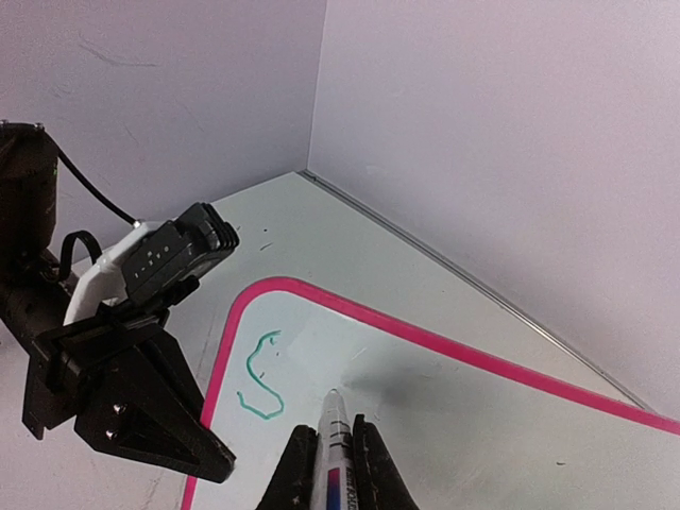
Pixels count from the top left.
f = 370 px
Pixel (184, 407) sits sixteen centimetres from the camera.
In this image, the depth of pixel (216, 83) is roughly fifty-three centimetres.
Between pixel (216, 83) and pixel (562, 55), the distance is fifty-one centimetres.
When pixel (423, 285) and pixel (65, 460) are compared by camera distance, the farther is pixel (423, 285).
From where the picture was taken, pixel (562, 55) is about thirty-five centimetres away.
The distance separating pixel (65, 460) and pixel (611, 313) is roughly seventy-one centimetres.
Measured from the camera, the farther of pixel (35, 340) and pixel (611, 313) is pixel (611, 313).
